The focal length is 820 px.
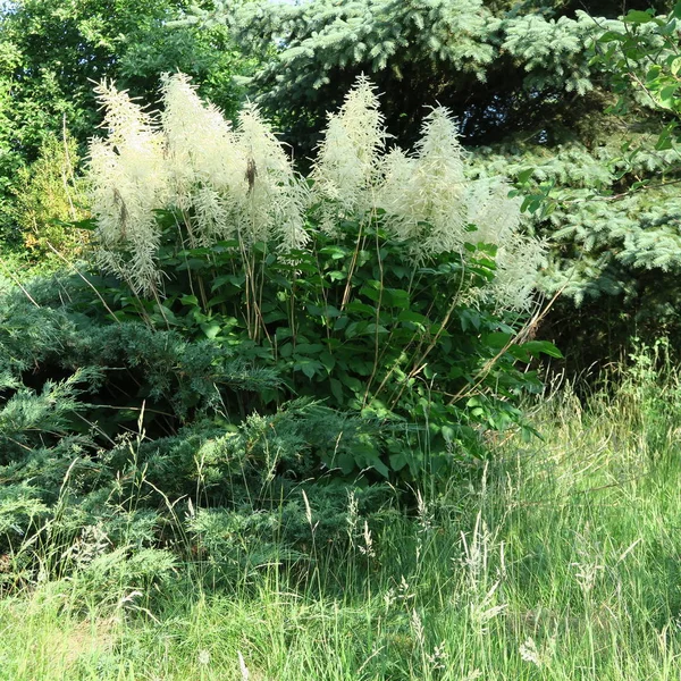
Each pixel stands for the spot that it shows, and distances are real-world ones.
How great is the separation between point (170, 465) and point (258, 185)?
4.25ft

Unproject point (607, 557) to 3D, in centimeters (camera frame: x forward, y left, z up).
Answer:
(337, -110, -89)

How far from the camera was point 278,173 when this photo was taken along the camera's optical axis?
13.1 ft

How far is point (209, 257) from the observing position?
3816 millimetres

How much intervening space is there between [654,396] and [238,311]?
151 inches

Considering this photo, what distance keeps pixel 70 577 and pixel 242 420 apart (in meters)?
1.19

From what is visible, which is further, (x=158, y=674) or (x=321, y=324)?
(x=321, y=324)

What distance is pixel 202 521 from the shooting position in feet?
9.63

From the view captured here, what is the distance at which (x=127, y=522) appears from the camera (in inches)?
114

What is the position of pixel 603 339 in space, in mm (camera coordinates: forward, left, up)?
(7531, -2407, 5)

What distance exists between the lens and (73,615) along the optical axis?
2.85 meters

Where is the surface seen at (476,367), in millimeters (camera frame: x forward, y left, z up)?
(4230, -698, -137)

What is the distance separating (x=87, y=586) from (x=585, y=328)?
229 inches

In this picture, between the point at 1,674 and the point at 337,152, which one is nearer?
the point at 1,674

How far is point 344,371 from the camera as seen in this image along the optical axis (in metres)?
3.92

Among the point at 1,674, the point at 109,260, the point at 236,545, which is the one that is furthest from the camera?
the point at 109,260

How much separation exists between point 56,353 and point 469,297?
1959 mm

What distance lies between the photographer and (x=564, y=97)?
772 centimetres

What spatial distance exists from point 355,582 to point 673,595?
1.16 m

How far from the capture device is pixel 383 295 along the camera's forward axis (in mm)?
3818

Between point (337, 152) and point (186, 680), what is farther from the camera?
point (337, 152)

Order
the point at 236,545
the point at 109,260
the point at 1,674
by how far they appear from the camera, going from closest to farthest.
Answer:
1. the point at 1,674
2. the point at 236,545
3. the point at 109,260

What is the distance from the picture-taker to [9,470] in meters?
3.06
